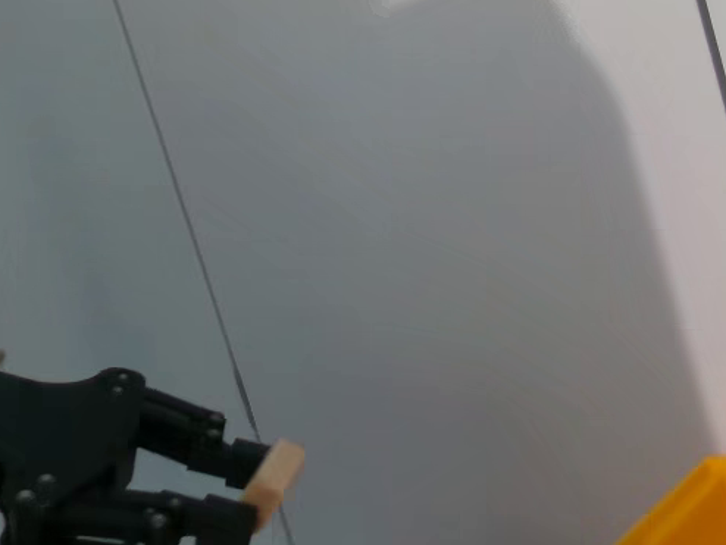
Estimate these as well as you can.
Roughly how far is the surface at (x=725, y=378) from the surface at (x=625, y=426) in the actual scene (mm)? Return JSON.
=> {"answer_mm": 63}
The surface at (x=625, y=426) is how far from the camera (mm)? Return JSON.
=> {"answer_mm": 478}
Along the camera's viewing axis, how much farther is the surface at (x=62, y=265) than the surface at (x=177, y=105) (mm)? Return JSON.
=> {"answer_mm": 160}
